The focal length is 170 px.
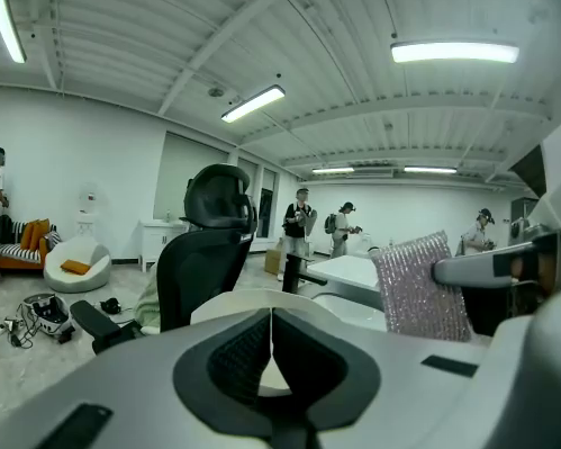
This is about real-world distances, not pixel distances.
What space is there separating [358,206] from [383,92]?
3.45m

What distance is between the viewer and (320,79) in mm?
1747

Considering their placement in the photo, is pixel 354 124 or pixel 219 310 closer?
pixel 219 310

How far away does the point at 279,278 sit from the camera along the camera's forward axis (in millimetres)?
2910

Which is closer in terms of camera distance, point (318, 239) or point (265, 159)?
point (265, 159)

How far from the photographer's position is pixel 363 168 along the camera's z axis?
424.1cm

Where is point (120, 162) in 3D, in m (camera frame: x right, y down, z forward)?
(-2.600, -1.030, 2.017)

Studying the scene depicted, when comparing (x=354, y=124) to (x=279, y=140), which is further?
(x=279, y=140)

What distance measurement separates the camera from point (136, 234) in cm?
239.0

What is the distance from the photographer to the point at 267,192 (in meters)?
4.96

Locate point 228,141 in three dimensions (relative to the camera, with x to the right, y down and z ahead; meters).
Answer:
(-1.146, -1.881, 3.474)

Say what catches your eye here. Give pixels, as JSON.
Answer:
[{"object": "bare white ceiling", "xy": [250, 28]}, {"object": "beanbag", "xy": [74, 268]}, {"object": "sofa", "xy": [20, 250]}]

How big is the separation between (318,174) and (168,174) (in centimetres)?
421.4

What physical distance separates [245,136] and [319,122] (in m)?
1.84

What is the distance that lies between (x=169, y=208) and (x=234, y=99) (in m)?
2.29

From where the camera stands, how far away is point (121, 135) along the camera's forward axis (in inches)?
76.24

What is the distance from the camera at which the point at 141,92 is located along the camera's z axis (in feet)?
5.87

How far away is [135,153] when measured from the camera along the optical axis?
2.19m
